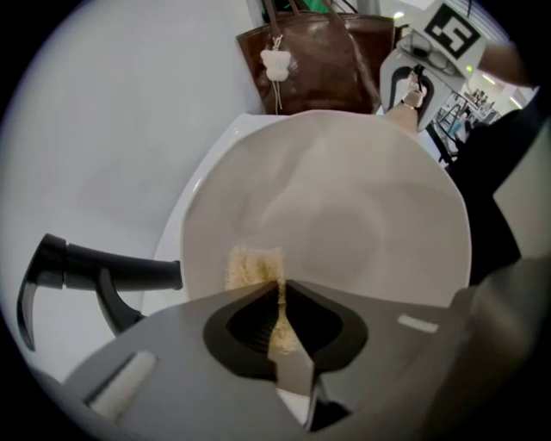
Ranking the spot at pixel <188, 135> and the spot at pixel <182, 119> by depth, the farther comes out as the spot at pixel <188, 135>.
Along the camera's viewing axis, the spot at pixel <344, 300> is 70 mm out.
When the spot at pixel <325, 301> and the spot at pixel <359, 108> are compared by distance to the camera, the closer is the spot at pixel <325, 301>.
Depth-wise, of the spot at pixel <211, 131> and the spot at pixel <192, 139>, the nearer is the spot at pixel <192, 139>.
